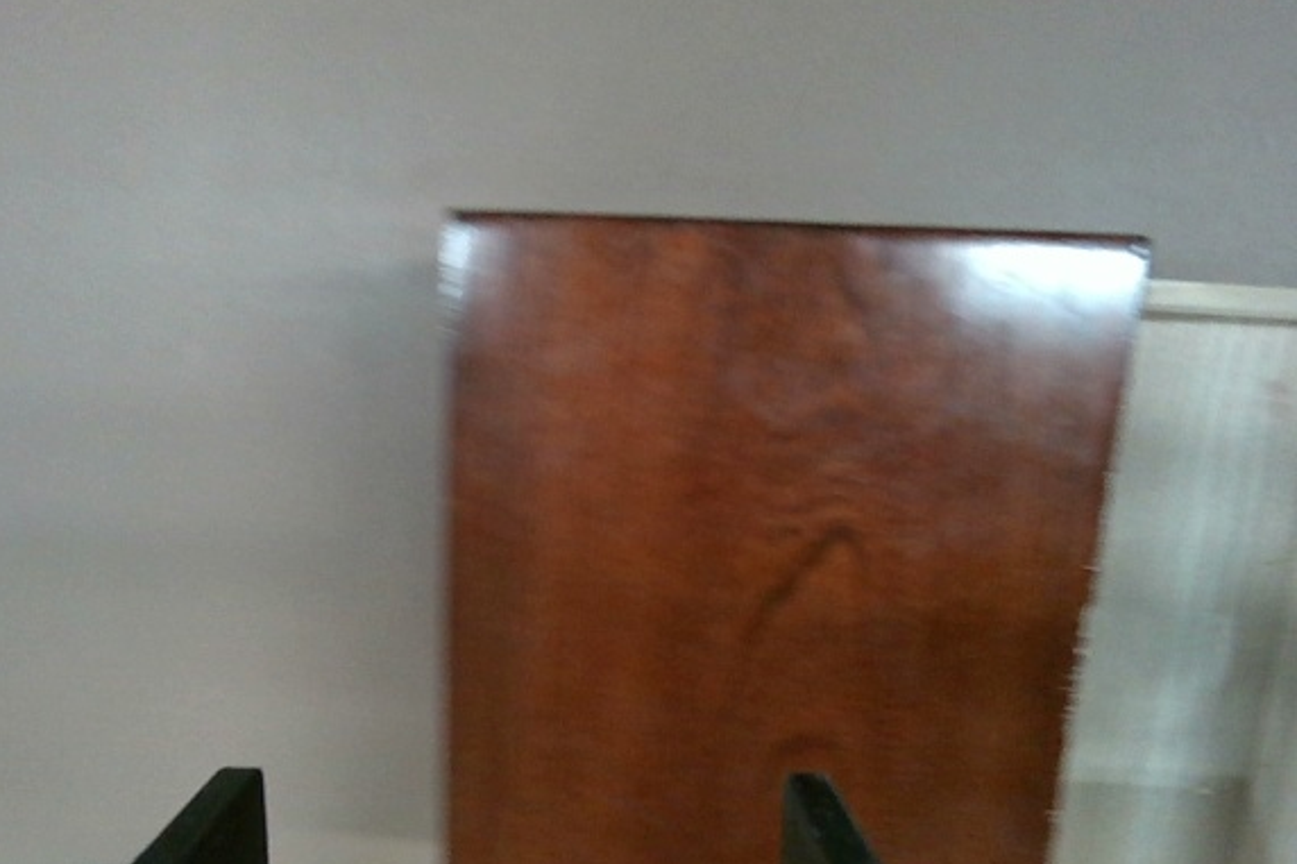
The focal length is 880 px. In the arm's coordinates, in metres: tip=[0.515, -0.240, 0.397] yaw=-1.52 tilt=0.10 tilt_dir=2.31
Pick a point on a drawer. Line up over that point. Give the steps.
Drawer: pixel (1209, 545)
Spot straight below the gripper: (590, 569)
Error right in the picture ≈ 0.294 m
Error up in the picture ≈ -0.012 m (as if seen from straight overhead; perspective puts the point's pixel above the landing spot)
Picture right, in the arm's axes = (cos(yaw), sin(yaw)) = (cos(-1.52), sin(-1.52)) = (0.051, -0.999)
Picture up, in the arm's axes = (-sin(yaw), cos(yaw)) = (0.999, 0.051)
Move = error right * picture right + error up * picture up = 0.294 * (0.051, -0.999) + (-0.012) * (0.999, 0.051) = (0.003, -0.294) m
Target = tip + move = (0.515, -0.240) + (0.003, -0.294) = (0.518, -0.534) m
Distance to move = sqrt(0.003^2 + (-0.294)^2) = 0.294 m
Lined up before moving (within 0.02 m)? 0.294 >= 0.02, so no
